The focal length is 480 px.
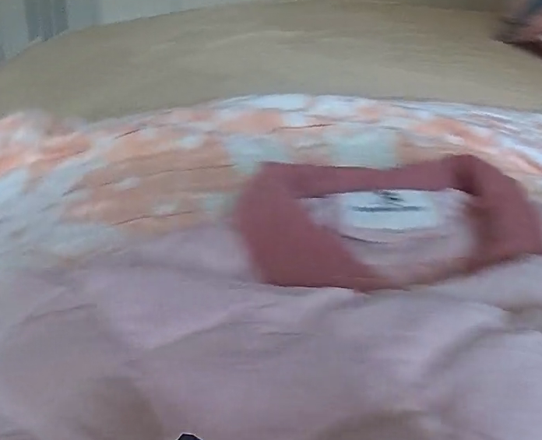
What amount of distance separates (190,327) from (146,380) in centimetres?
3.2

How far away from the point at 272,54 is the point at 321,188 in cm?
58.4

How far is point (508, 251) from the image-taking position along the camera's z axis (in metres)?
0.304

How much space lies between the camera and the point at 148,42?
1.064m

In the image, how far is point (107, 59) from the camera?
0.961 m

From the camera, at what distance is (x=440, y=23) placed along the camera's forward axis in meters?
1.257

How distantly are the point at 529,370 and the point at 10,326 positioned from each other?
258 millimetres

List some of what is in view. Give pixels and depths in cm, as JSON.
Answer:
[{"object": "pink quilted jacket", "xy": [403, 438], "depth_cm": 15.7}, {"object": "orange-and-white patterned blanket", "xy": [14, 186], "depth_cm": 49.2}, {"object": "wide bed", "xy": [262, 46], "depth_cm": 94.6}]

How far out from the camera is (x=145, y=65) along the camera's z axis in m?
0.878

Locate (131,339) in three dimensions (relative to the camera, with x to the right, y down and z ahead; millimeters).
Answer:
(-66, 51, 210)

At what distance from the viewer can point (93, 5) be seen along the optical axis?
259.7 centimetres

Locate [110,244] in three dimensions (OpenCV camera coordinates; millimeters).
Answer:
(-137, 16, 392)

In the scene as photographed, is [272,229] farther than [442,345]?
Yes

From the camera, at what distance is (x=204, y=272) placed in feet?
1.021

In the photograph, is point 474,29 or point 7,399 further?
point 474,29

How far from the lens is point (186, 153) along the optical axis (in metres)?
0.508

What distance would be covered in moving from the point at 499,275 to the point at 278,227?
14.9 cm

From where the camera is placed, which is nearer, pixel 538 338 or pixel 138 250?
pixel 538 338
